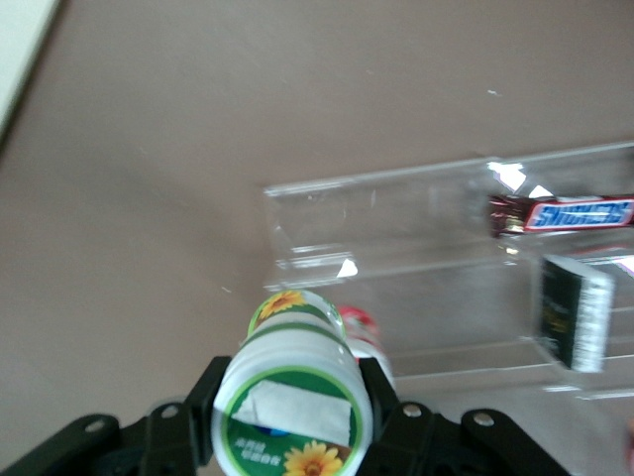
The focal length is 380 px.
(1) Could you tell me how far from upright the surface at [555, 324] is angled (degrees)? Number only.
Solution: 6
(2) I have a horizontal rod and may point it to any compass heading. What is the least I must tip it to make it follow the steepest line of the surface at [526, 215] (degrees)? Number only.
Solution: 19
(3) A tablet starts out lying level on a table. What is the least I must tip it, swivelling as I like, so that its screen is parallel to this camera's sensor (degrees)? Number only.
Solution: 11
